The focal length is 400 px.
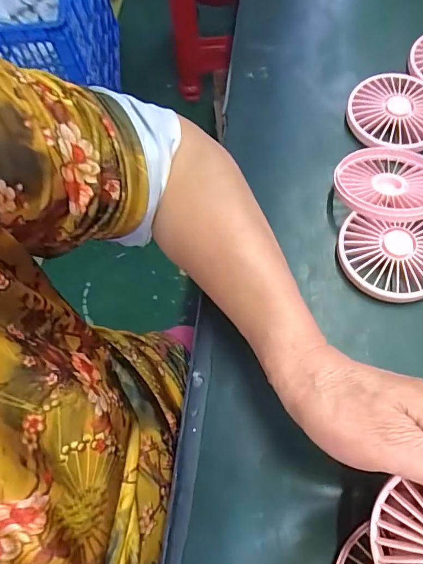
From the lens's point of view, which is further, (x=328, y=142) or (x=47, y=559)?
(x=328, y=142)

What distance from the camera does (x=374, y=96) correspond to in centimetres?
36.0

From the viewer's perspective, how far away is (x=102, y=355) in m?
0.286

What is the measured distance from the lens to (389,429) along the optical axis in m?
0.154

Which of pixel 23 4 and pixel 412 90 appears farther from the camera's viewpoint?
pixel 23 4

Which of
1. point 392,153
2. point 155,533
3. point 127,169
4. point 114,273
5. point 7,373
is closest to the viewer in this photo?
point 7,373

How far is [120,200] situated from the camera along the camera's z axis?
25.4 centimetres

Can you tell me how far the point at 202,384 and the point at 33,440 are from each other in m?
0.109

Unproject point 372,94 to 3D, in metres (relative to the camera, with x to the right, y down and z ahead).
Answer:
(0.152, -0.169, 0.361)

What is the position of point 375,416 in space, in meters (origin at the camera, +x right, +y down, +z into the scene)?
(0.073, 0.060, 0.158)

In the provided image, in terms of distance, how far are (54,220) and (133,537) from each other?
21.8 cm

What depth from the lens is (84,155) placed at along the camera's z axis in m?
0.230

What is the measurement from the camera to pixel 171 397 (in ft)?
1.379

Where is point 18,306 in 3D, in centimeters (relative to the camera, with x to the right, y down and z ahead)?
(-9.5, 1.5, 22.1)

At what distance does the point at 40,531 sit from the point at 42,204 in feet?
0.527

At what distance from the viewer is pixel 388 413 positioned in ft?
0.515

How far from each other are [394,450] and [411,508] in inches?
1.69

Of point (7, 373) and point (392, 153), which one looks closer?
point (7, 373)

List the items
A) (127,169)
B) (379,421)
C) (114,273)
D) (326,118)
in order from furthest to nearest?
(114,273) > (326,118) > (127,169) > (379,421)

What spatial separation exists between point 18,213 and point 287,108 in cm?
27.4

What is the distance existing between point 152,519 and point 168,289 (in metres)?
0.840

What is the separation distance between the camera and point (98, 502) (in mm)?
234

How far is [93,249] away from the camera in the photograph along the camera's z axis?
1.120 metres
